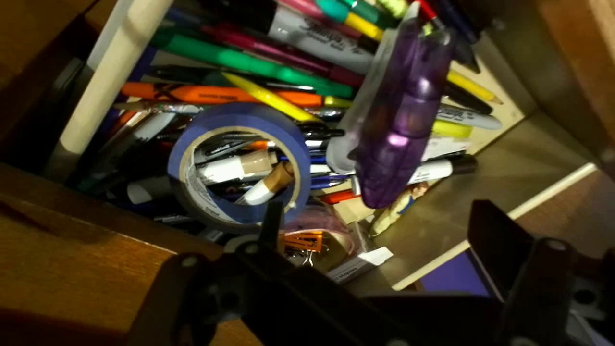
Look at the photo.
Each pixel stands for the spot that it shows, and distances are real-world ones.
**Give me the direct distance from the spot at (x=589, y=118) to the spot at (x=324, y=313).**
Close to 18.8 centimetres.

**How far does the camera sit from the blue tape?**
Its depth is about 20.7 centimetres.

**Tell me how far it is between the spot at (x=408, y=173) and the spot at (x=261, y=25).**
That's roughly 12.9 centimetres.

